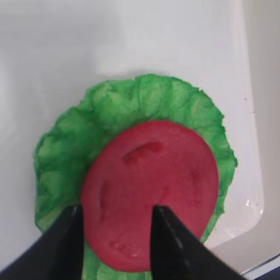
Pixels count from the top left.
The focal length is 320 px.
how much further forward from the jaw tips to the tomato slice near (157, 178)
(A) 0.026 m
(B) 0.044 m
(B) 0.044 m
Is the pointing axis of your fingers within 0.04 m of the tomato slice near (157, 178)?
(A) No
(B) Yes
(B) Yes
